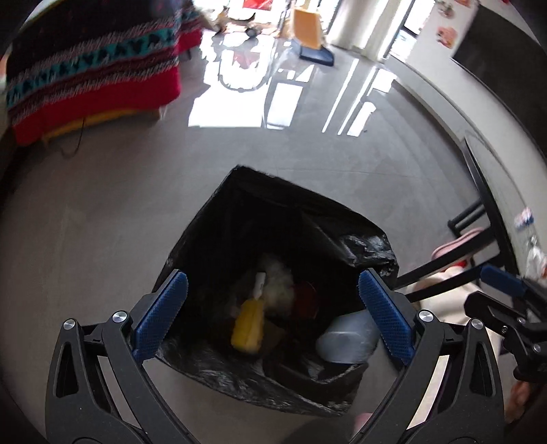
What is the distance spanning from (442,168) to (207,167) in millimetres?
1436

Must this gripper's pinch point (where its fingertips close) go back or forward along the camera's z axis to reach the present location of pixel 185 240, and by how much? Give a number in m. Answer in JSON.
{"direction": "forward", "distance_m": 0.146}

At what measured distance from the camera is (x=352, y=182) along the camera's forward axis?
29.20 inches

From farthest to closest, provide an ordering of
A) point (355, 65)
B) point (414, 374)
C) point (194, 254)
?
point (355, 65)
point (194, 254)
point (414, 374)

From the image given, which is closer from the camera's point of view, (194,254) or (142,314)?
(142,314)

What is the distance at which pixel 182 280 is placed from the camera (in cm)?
10.2

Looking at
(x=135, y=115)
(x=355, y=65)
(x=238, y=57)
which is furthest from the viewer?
(x=355, y=65)

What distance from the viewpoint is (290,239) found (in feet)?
1.40

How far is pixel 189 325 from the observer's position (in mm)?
313

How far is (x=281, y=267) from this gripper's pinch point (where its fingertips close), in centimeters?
33.6

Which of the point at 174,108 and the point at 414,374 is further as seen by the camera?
the point at 174,108

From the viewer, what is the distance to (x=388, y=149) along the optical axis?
3.145 feet

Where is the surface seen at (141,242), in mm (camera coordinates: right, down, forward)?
(-340, 61, 459)

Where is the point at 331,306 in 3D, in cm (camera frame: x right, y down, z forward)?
(11.4, 17.8, 39.2)

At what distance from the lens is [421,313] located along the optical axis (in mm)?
64

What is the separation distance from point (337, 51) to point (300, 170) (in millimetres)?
2776

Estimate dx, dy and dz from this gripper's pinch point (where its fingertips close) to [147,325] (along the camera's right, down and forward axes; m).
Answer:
(-0.049, 0.007, -0.067)

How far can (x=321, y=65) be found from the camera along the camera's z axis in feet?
5.01

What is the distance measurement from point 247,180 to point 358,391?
58.9cm

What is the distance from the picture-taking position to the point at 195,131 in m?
0.70

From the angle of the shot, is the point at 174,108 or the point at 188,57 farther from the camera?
the point at 188,57

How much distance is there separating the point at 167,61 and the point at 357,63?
263.9 centimetres

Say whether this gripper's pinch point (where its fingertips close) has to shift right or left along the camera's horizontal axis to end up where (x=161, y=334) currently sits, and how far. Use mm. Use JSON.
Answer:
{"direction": "left", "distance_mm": 49}

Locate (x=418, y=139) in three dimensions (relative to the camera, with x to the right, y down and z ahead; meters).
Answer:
(1.044, -0.570, 1.193)

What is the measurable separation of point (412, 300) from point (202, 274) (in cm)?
45.3

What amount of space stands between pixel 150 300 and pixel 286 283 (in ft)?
1.25

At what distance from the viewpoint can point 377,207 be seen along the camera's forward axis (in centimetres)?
70.9
